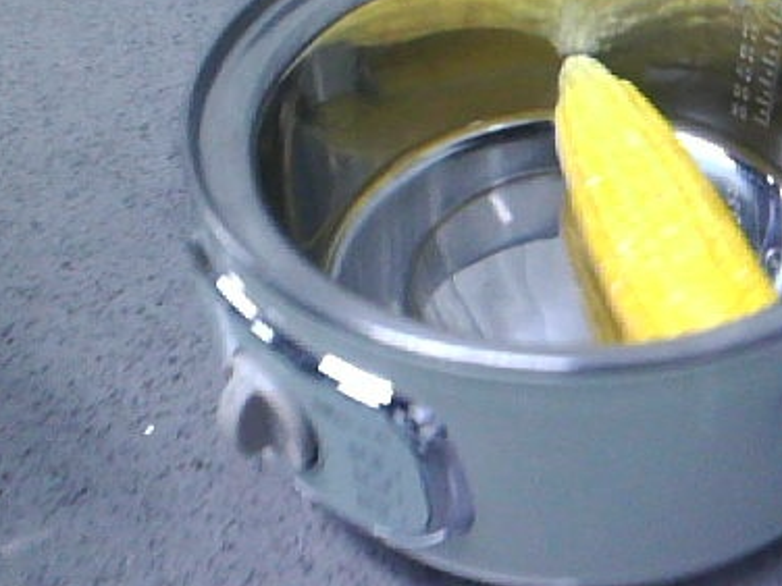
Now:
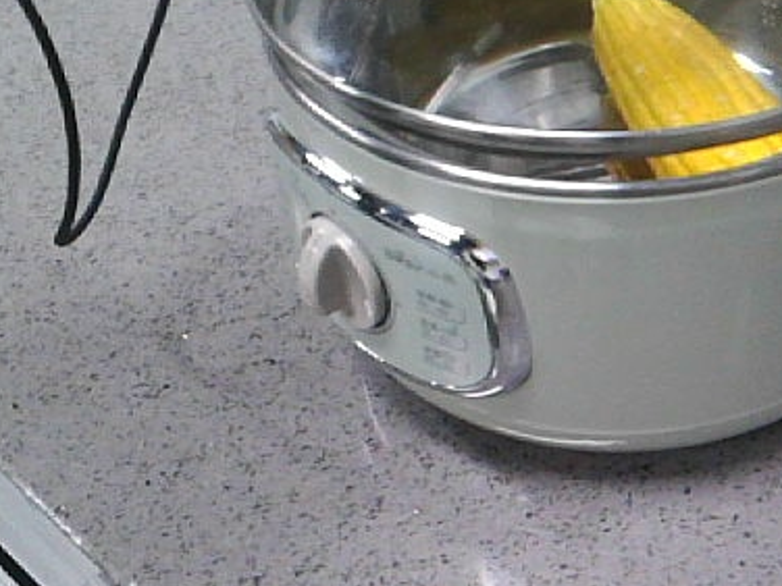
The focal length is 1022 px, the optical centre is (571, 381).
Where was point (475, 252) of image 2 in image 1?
[409, 413]
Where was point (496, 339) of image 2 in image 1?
[432, 497]
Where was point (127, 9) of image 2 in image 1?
[63, 43]
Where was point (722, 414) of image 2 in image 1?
[677, 562]
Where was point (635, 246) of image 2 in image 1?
[585, 417]
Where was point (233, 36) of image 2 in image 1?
[175, 79]
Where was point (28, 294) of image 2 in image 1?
out of view
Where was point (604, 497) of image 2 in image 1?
out of view
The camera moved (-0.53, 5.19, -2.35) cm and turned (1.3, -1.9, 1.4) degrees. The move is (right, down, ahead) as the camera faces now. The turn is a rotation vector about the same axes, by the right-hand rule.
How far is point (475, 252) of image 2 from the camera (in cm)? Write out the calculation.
Match in image 1: (409, 413)
Lens distortion: small
Without the rotation = (409, 413) rotated by (-1.3, 1.9, -1.4) degrees = (445, 440)
Parallax in y = 440 − 252 = 188 px
Pixels from centre = 440 − 381 = 59 px
Depth = (focal length × move down − pixels from centre × move ahead) / parallax = (1022 × 5.19 − 59 × (-2.35)) / 188 = (5304.18 − (-138.65)) / 188 = 5442.83 / 188 = 29.0 cm
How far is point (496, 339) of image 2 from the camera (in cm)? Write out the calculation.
Match in image 1: (432, 497)
Lens distortion: small
Without the rotation = (432, 497) rotated by (-1.3, 1.9, -1.4) degrees = (469, 523)
Parallax in y = 523 − 339 = 184 px
Pixels from centre = 523 − 381 = 142 px
Depth = (focal length × move down − pixels from centre × move ahead) / parallax = (1022 × 5.19 − 142 × (-2.35)) / 184 = (5304.18 − (-333.7)) / 184 = 5637.88 / 184 = 30.6 cm
